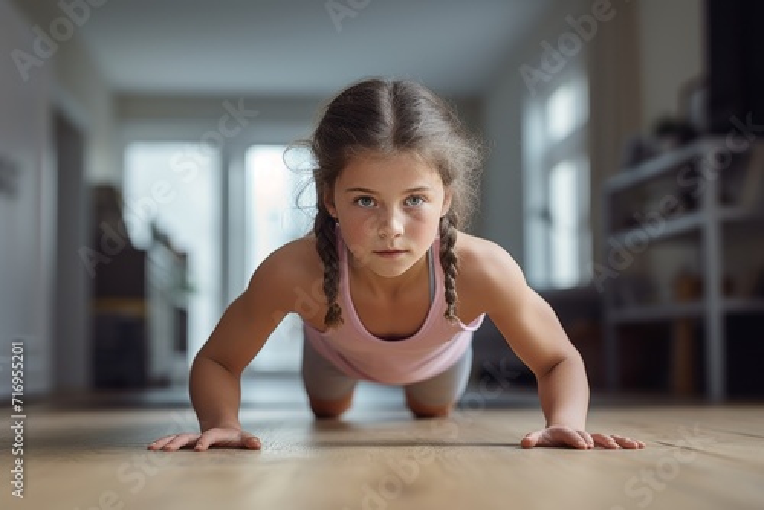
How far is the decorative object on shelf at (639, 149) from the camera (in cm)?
485.9
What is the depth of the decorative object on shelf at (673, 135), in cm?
440.2
